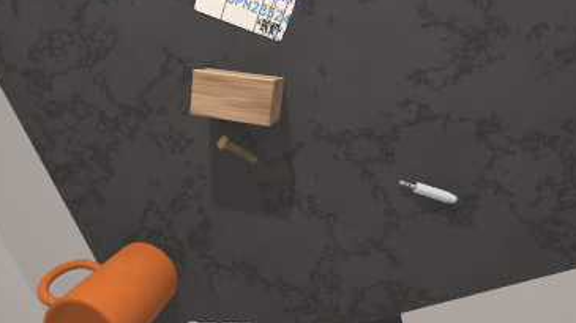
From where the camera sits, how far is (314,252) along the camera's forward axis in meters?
0.40

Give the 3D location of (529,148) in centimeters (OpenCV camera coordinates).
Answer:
(19.2, -1.0, 35.1)

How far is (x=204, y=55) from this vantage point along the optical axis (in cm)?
37.4

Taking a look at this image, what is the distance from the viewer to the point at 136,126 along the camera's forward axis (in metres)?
0.40

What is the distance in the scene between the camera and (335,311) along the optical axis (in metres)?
0.41

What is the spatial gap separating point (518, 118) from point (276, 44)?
205mm

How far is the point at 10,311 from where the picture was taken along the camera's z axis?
1748 millimetres

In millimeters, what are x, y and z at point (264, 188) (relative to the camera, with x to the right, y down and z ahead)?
(-24, 26, 395)

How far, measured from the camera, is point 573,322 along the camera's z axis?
1349mm

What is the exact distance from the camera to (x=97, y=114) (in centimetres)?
40.5

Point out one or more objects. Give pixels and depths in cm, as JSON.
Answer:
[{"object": "block", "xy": [237, 96], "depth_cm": 33.0}, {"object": "plug", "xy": [431, 193], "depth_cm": 36.2}, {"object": "mug", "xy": [115, 297], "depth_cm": 34.3}, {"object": "bolt", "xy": [235, 148], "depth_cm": 38.0}]

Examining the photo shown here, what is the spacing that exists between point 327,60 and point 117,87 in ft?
0.68

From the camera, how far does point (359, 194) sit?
1.252 feet
